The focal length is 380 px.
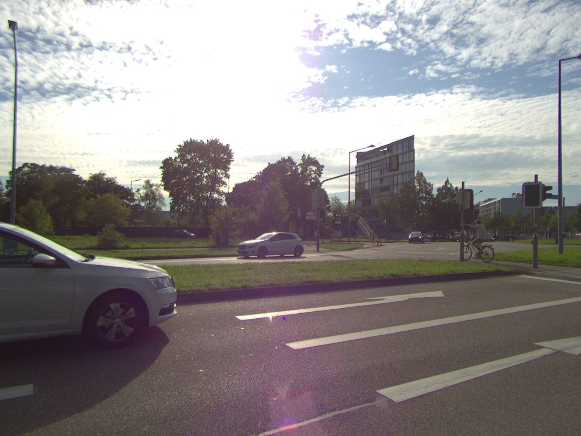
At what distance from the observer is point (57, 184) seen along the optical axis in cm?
7428

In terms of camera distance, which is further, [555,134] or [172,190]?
[172,190]

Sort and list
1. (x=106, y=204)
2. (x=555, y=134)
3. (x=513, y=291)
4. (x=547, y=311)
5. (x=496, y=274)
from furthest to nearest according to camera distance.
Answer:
(x=106, y=204), (x=555, y=134), (x=496, y=274), (x=513, y=291), (x=547, y=311)

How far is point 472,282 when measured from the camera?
33.2 feet

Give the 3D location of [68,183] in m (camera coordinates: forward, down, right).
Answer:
(74.16, -6.70, -44.55)

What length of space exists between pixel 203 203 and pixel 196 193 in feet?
16.6

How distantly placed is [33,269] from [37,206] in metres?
56.8

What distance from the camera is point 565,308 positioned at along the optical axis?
7207 mm

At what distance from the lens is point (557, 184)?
1973cm

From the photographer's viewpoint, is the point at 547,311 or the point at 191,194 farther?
the point at 191,194

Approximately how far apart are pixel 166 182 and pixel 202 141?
1084cm

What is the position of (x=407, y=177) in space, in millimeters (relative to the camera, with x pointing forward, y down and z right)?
(78448, -7839, 23430)

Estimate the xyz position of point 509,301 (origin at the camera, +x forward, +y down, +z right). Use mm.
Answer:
(7631, 1559, 4225)

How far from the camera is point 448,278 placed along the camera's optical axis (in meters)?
10.6

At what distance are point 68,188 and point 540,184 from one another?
268 feet

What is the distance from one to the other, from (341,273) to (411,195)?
6907 centimetres

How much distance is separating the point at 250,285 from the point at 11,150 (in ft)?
55.8

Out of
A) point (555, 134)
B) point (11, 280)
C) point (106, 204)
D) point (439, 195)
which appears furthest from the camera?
point (439, 195)

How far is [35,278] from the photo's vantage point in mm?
3884

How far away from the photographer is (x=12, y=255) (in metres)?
3.83

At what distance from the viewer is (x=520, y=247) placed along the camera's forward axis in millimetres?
21508

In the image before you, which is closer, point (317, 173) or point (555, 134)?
point (555, 134)

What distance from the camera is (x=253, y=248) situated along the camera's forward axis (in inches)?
857
